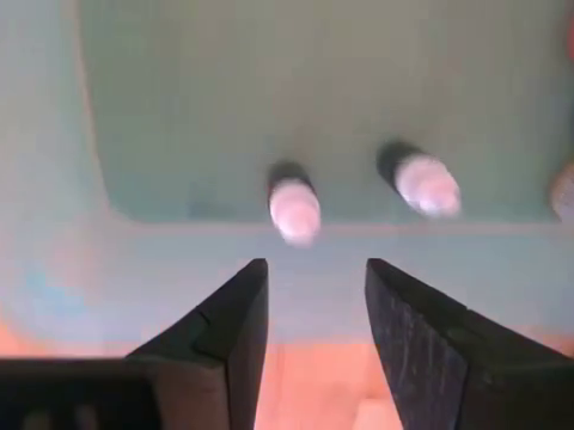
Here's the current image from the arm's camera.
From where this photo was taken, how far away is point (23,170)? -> about 16 centimeters
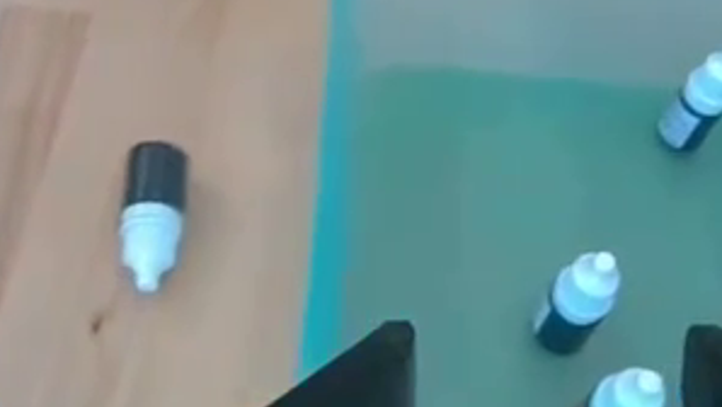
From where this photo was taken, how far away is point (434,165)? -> about 29 centimeters
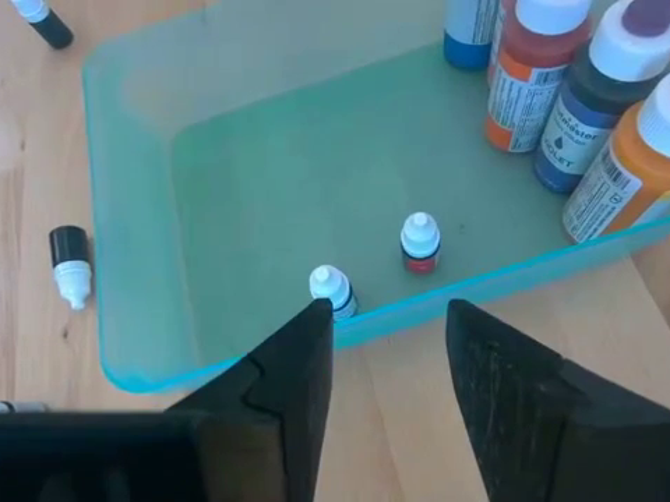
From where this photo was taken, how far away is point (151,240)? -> about 25 centimeters
